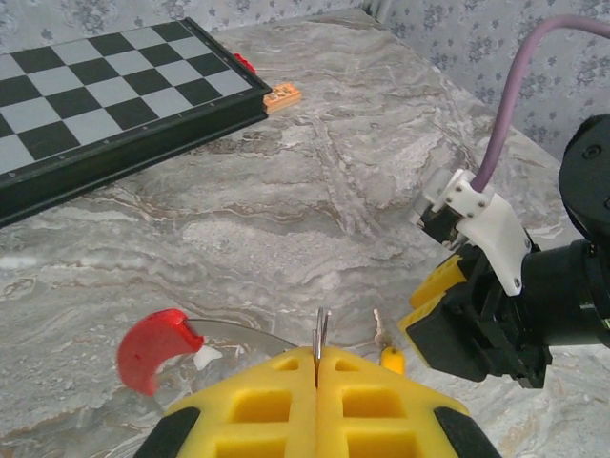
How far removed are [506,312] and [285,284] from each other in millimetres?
196

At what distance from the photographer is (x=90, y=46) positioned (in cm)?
42.8

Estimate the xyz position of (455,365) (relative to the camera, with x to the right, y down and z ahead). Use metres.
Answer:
(0.098, 0.091, 0.249)

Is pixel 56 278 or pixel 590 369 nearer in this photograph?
pixel 56 278

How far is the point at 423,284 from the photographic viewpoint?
12.14 inches

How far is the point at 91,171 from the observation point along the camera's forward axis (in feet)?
1.16

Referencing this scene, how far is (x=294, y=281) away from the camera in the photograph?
35.8 centimetres

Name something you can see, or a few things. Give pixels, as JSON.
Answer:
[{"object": "keyring", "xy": [238, 329]}]

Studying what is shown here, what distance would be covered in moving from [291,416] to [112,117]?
0.39 meters

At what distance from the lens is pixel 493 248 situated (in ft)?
0.68

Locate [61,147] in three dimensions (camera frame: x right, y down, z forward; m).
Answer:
(-0.226, -0.075, 0.338)

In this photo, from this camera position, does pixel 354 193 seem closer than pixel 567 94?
Yes

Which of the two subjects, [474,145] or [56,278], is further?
[474,145]

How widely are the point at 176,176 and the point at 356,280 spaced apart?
0.22m

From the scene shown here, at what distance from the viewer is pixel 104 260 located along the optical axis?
1.077 ft

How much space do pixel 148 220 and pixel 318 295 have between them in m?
0.18

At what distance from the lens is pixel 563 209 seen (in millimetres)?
510

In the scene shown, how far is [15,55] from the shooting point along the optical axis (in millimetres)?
393
